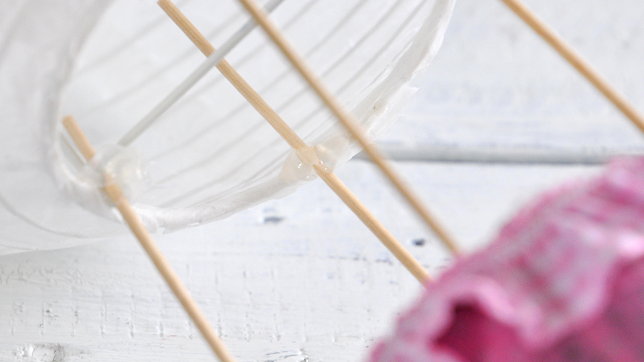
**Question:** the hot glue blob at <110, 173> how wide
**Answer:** Probably around 1.3 centimeters.

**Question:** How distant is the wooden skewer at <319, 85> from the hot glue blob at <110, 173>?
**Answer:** Estimated: 5.3 centimeters.

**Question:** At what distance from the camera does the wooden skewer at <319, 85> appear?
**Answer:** 23.5 centimeters, roughly.

